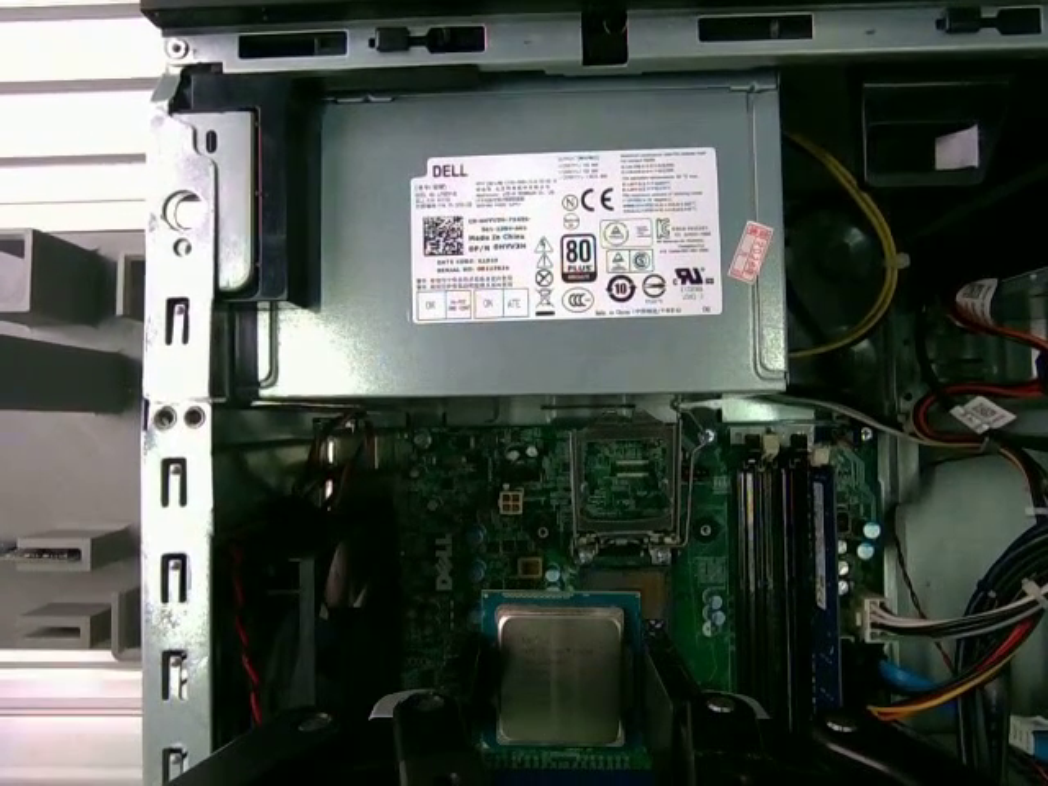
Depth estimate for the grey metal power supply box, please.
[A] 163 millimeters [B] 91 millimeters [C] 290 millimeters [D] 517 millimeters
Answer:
A
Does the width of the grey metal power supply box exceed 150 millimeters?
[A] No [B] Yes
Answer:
A
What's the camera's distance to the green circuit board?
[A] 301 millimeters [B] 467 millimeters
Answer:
A
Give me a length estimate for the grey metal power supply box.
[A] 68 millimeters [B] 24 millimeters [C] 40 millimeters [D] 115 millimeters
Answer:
D
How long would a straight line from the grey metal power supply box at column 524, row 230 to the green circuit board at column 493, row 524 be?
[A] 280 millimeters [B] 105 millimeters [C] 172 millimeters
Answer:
C
